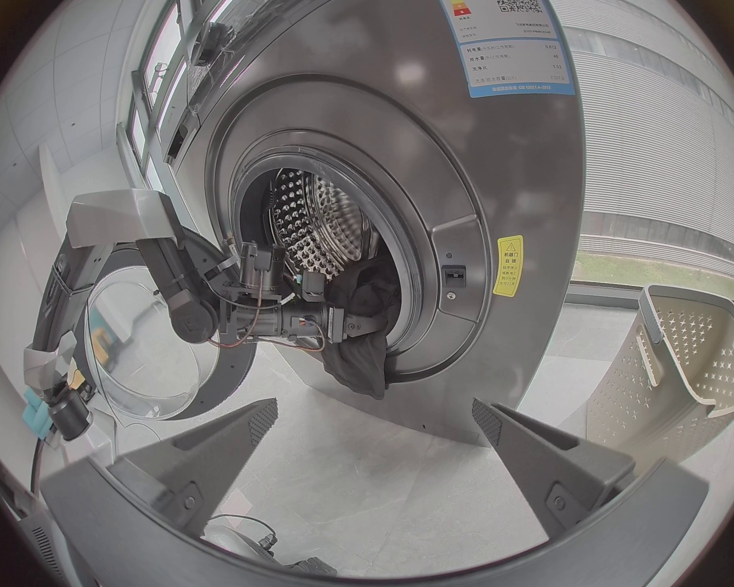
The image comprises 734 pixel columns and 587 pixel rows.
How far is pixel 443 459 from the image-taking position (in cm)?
39.2

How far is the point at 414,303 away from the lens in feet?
0.726

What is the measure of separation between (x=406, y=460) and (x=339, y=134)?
61.2 cm

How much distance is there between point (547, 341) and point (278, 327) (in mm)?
288

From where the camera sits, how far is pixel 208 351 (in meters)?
0.333

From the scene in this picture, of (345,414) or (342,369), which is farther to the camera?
(345,414)

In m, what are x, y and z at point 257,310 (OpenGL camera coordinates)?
(-0.122, -0.019, -0.217)

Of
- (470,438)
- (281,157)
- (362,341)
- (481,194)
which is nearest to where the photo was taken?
(481,194)

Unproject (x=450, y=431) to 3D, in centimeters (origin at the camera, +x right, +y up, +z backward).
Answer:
(18.2, -30.3, -38.5)

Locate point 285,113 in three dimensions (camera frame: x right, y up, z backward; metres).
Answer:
(-0.076, 0.169, -0.151)

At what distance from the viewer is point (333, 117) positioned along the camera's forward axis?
5.47 inches

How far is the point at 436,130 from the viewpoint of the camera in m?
0.113

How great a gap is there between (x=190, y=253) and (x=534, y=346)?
20.20 inches

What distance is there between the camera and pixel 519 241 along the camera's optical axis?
128mm

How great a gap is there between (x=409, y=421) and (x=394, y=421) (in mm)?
67

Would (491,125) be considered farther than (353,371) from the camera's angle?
No

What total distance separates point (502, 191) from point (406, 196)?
2.91 inches

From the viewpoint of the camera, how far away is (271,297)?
0.221 meters

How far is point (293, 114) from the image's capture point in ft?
0.489

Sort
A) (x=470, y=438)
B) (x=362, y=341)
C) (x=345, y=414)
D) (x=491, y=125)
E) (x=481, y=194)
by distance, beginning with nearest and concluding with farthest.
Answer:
(x=491, y=125) → (x=481, y=194) → (x=362, y=341) → (x=470, y=438) → (x=345, y=414)

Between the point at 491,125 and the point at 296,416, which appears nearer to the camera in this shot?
the point at 491,125

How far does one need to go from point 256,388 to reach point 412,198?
89.4cm

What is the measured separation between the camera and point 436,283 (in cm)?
19.6
